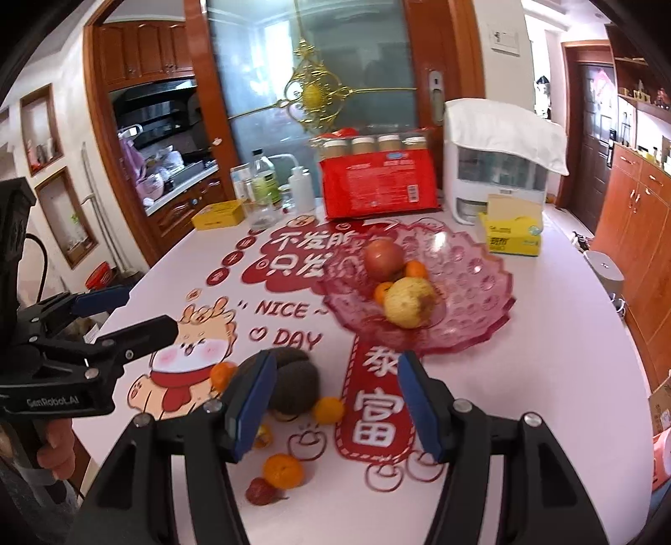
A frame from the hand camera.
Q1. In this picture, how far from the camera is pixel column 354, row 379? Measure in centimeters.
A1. About 30.5 cm.

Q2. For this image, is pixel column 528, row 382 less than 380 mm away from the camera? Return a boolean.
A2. True

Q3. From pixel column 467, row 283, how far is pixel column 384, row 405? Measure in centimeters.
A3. About 22.9 cm.

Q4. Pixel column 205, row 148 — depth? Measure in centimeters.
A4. About 181.4 cm.

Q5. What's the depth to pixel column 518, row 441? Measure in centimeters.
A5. About 5.6 cm.

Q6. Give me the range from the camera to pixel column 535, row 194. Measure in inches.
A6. About 16.6 in.

